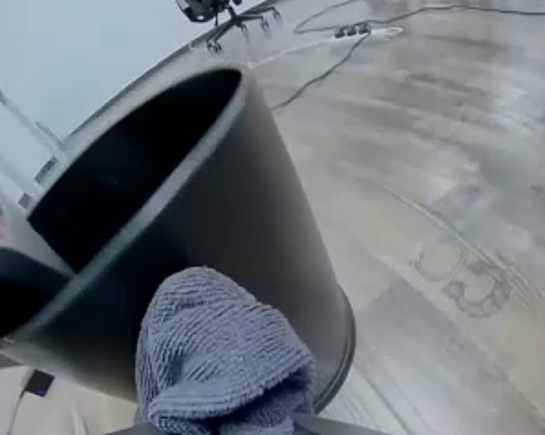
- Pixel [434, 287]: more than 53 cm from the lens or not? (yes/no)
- no
